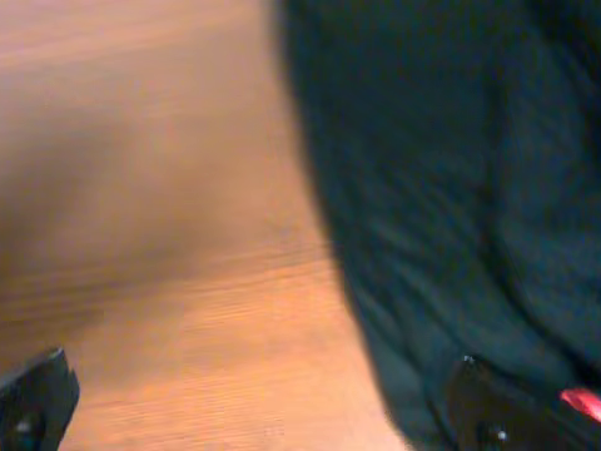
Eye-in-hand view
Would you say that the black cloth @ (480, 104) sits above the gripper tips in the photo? Yes.
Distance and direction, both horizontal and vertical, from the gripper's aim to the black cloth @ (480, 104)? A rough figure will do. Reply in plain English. To aim the arm at the black cloth, jog it 183 mm to the right and 21 mm up.
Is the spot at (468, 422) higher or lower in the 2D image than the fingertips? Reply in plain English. The spot at (468, 422) is lower in the 2D image.
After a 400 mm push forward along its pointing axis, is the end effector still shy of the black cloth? no
